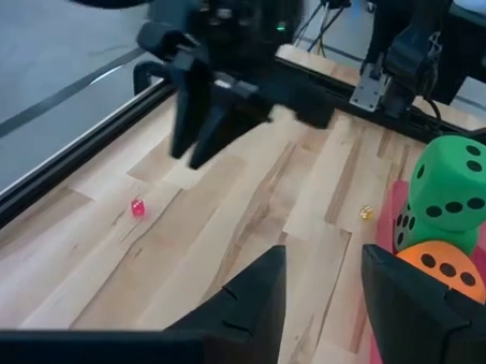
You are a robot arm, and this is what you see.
The green die seen at (x=457, y=184) is positioned to the gripper's right.
The orange die seen at (x=433, y=257) is positioned to the gripper's right.
The distance from the camera to the green die seen at (x=457, y=184) comes out to 34 cm.
Pointing the TCP at the orange die seen at (x=433, y=257) means moving it in the image down.
The forward distance from the fingertips along the gripper's axis to the orange die seen at (x=433, y=257) is 23 cm.
